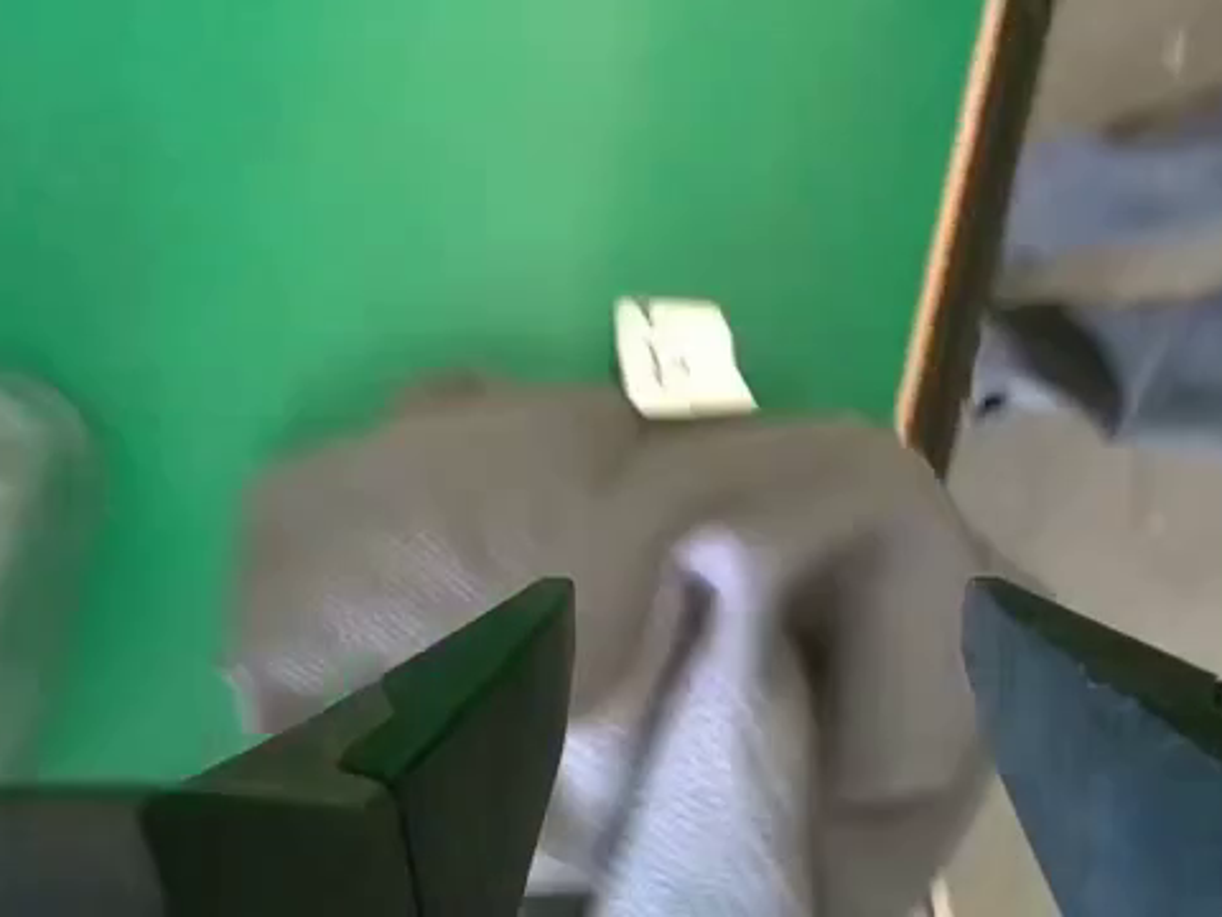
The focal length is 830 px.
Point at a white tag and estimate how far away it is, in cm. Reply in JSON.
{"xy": [675, 342], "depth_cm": 26.9}
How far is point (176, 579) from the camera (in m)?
0.252
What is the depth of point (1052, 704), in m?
0.083
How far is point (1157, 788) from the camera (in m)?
0.068
